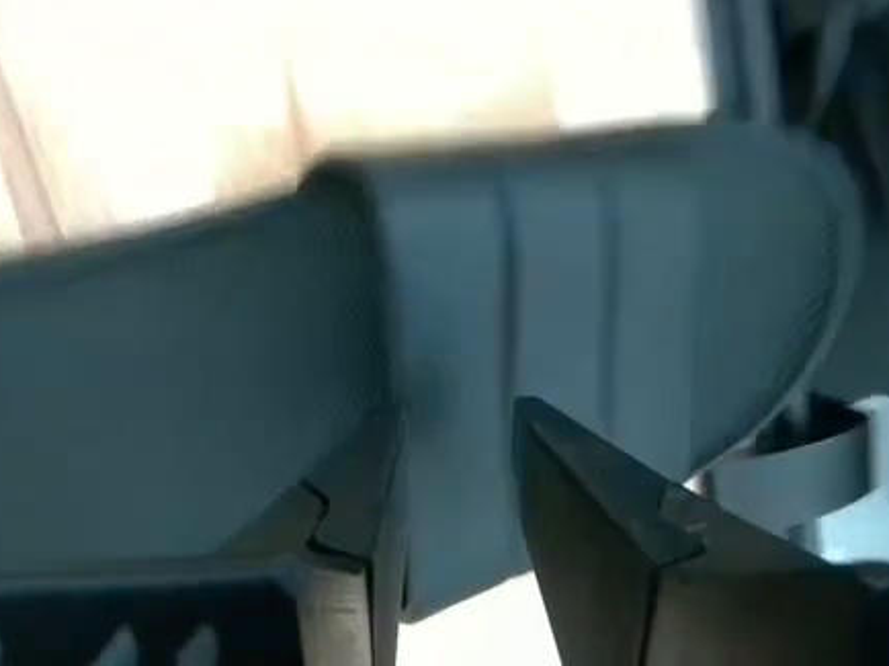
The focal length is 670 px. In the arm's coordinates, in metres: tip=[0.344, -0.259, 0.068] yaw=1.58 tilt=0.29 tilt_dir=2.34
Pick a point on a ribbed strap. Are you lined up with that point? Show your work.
Ribbed strap: at (560, 279)
Going straight down, the gripper lands at: (410, 366)
Gap right in the picture ≈ 0.037 m
Gap up in the picture ≈ 0.018 m
Picture right, in the arm's axes = (cos(yaw), sin(yaw)) = (cos(1.58), sin(1.58)) = (-0.009, 1.000)
Picture up, in the arm's axes = (-sin(yaw), cos(yaw)) = (-1.000, -0.009)
Move = gap right × picture right + gap up × picture up = 0.037 × (-0.009, 1.000) + 0.018 × (-1.000, -0.009) = (-0.018, 0.037) m
Target = tip + move = (0.344, -0.259) + (-0.018, 0.037) = (0.326, -0.222) m
Distance to move = √((-0.018)² + 0.037²) = 0.041 m
Lined up (within 0.02 m)? 0.041 ≥ 0.02, so no
